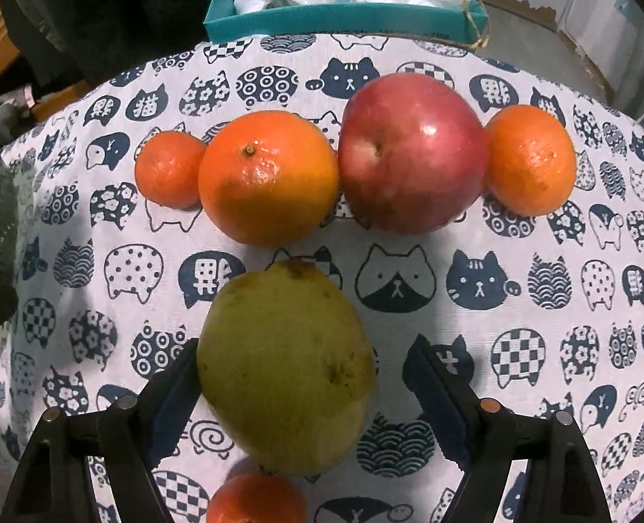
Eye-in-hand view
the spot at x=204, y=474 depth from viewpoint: 11.7cm
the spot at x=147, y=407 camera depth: 6.5cm
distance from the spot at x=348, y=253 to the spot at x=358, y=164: 4.9cm
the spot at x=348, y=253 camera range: 15.1cm
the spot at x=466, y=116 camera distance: 9.4cm
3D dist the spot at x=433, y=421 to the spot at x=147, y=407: 9.3cm
